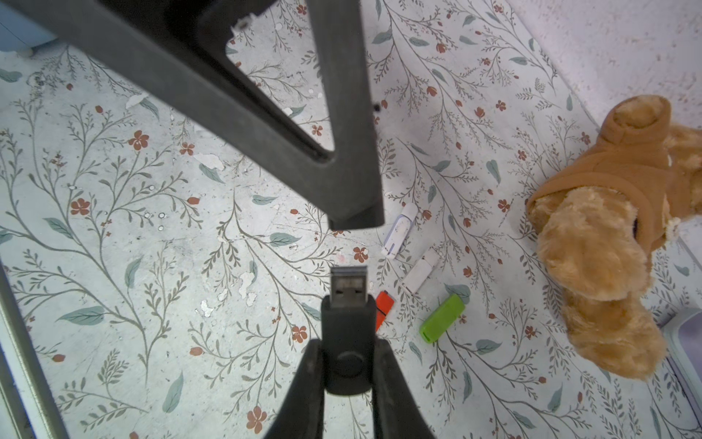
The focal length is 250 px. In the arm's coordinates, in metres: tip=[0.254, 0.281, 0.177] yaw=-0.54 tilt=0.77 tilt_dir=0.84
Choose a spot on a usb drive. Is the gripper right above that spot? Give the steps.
Usb drive: at (347, 327)
Going straight down, the gripper lands at: (349, 355)
Gap right in the image ≈ -0.003 m
Gap up in the image ≈ 0.010 m
Image right, in the arm's axes = (cos(yaw), sin(yaw)) = (cos(-0.54), sin(-0.54)) = (0.858, -0.514)
Image up, in the arm's axes = (-sin(yaw), cos(yaw)) = (0.514, 0.858)
Move = gap right × image right + gap up × image up = -0.003 × (0.858, -0.514) + 0.010 × (0.514, 0.858) = (0.003, 0.010) m
New position = tip + move = (0.254, 0.281) + (0.003, 0.010) = (0.257, 0.291) m
Distance to move = √(0.003² + 0.010²) = 0.010 m
Lined up (within 0.02 m)? 0.010 < 0.02, so yes
